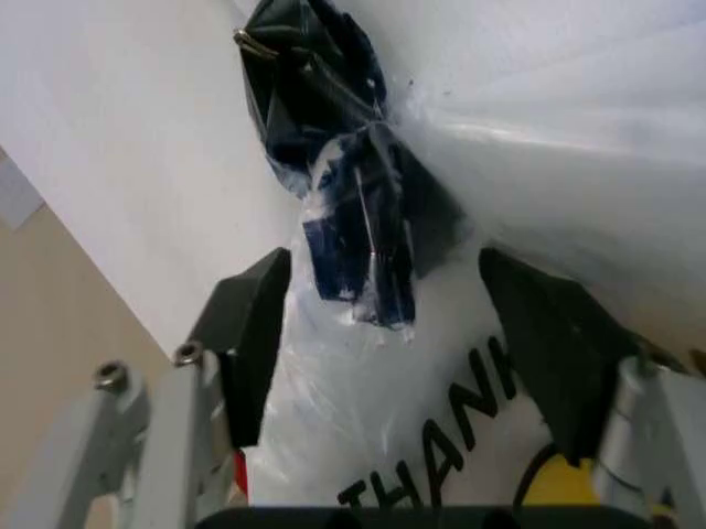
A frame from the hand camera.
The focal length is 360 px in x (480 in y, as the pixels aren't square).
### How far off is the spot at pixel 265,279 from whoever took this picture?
Around 113 millimeters

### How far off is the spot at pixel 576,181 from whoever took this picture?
Around 104 millimeters

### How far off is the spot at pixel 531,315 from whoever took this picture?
Around 103 millimeters

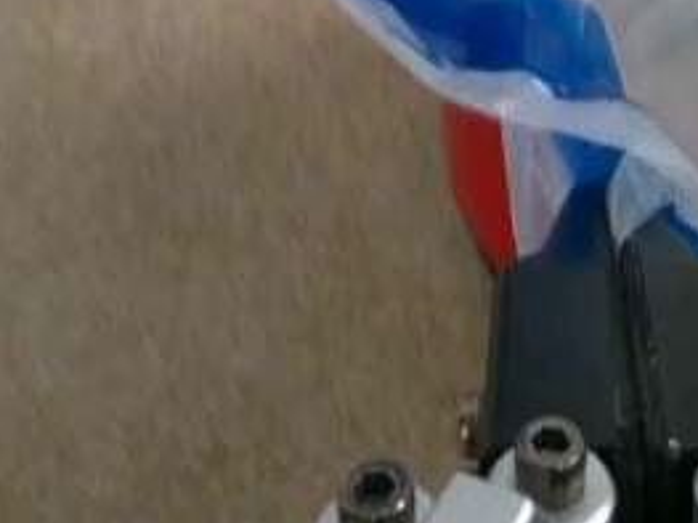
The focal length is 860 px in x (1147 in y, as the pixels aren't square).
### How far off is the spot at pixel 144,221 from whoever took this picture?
Around 468 millimeters

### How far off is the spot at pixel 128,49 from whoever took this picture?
Around 517 millimeters

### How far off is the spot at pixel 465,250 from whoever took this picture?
Around 420 millimeters

